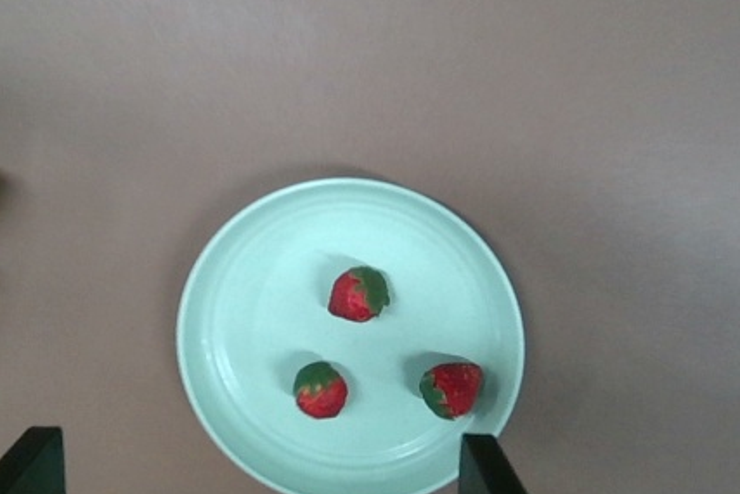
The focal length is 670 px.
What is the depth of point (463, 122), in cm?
37.8
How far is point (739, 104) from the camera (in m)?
0.36
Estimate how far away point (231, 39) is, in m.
0.39
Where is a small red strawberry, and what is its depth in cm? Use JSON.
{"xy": [321, 390], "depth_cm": 39.0}
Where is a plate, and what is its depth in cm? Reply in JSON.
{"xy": [255, 321], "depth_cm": 41.1}
